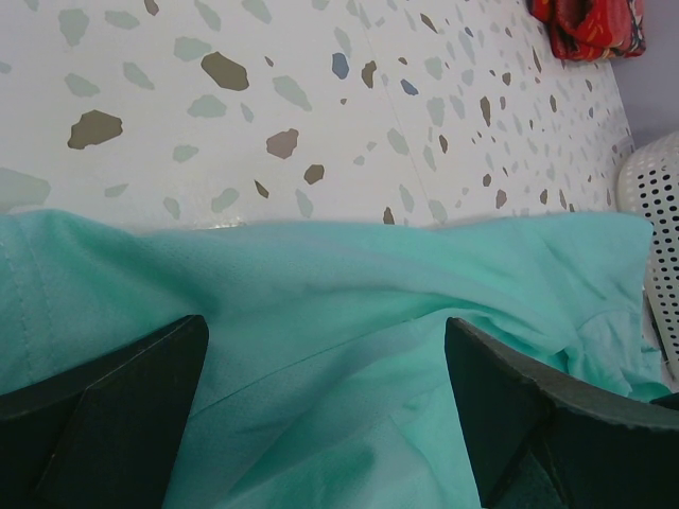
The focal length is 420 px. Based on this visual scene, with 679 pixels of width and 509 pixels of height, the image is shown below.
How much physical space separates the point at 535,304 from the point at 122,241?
0.891 ft

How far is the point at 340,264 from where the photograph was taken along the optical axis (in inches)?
7.15

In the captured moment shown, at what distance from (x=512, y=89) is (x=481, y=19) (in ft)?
0.209

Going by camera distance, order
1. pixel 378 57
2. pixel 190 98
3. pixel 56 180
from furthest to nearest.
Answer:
pixel 378 57
pixel 190 98
pixel 56 180

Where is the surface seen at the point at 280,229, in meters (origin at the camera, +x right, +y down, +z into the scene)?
(-0.028, -0.012, 0.176)

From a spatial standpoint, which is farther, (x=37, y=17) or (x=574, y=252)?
(x=574, y=252)

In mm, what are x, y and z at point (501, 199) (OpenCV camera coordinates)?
(118, -44, 314)

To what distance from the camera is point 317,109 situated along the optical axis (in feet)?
0.682

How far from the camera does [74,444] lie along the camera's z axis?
76 mm

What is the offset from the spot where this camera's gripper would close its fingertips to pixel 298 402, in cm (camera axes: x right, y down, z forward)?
(-1.1, 3.4, 1.8)

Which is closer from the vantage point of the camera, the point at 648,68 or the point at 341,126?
the point at 341,126

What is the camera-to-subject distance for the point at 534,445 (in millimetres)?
80

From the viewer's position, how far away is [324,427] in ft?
0.559

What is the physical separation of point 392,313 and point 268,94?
0.389 ft

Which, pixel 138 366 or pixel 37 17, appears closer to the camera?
pixel 138 366

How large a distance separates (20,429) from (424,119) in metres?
0.254

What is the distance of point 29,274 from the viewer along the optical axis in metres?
0.119

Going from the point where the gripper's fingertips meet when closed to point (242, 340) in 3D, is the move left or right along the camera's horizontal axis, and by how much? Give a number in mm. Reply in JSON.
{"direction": "left", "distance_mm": 31}

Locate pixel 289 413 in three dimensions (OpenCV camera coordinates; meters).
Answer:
(-0.023, 0.062, 0.164)

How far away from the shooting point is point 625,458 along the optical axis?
0.179ft

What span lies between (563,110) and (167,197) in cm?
42.3

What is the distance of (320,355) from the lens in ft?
0.577

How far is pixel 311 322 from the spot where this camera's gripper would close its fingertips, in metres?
0.028

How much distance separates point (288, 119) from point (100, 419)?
15.1cm

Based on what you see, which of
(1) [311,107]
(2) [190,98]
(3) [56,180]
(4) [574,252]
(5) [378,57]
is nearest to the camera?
(3) [56,180]

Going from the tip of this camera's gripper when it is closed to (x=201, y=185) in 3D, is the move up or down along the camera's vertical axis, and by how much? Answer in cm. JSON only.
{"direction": "up", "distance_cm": 5.3}

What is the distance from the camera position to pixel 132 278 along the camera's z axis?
135 mm
